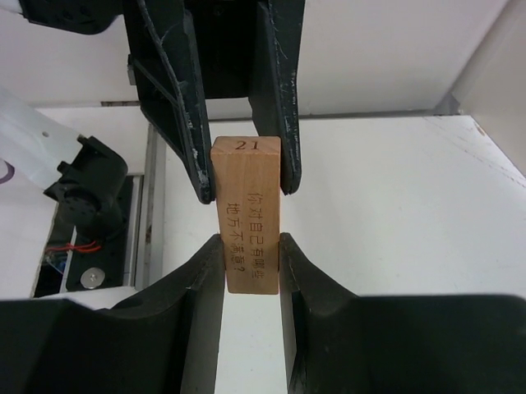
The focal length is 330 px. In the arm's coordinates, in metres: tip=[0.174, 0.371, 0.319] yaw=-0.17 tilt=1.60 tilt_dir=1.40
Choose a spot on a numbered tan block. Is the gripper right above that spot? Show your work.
Numbered tan block: at (245, 162)
Spot straight below the gripper: (253, 241)
Gap right in the picture ≈ -0.006 m
Gap up in the picture ≈ 0.004 m
Picture right, in the arm's axes = (cos(yaw), sin(yaw)) = (cos(-0.17), sin(-0.17)) = (0.986, -0.169)
Picture up, in the arm's axes = (-sin(yaw), cos(yaw)) = (0.169, 0.986)
Move = gap right × picture right + gap up × picture up = -0.006 × (0.986, -0.169) + 0.004 × (0.169, 0.986) = (-0.005, 0.005) m
Target = tip + move = (0.174, 0.371) + (-0.005, 0.005) = (0.169, 0.376) m
Length of the move = √((-0.005)² + 0.005²) = 0.007 m
Lined up (within 0.02 m)? 0.007 < 0.02, so yes
